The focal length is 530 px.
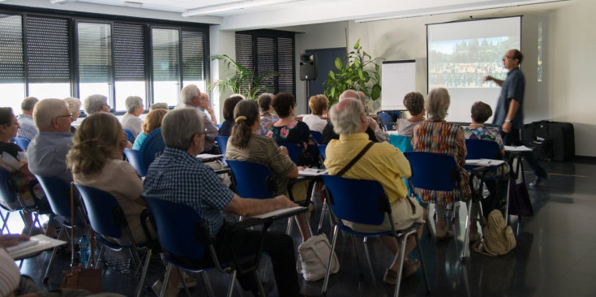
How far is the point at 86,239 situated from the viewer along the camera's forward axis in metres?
4.04

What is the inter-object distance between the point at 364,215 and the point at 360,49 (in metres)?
9.33

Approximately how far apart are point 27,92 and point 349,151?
25.4 ft

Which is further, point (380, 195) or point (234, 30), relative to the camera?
point (234, 30)

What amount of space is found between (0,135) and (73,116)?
154 centimetres

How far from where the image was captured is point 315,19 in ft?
34.6

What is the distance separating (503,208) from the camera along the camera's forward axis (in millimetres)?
5281

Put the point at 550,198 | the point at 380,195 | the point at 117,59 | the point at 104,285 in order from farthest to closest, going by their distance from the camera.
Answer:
the point at 117,59, the point at 550,198, the point at 104,285, the point at 380,195

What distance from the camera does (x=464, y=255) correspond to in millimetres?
4180

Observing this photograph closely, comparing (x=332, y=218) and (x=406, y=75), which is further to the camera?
(x=406, y=75)

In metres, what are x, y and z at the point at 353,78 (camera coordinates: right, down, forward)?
(1.21, -1.52, 11.57)

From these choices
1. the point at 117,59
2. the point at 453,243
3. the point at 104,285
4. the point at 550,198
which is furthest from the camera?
the point at 117,59

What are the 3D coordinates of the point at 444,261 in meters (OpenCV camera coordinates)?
(1.13, 0.87, 4.12)

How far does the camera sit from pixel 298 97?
48.2 feet

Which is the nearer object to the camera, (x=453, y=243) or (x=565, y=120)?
(x=453, y=243)

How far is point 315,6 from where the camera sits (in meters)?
10.5

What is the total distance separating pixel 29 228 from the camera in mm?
4574

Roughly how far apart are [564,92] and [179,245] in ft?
28.0

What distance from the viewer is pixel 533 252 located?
4293mm

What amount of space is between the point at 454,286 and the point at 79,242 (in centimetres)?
304

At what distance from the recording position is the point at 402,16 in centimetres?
1046

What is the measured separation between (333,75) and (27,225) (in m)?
8.24

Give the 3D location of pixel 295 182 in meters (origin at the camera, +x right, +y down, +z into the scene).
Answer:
(-0.02, 0.27, 4.18)
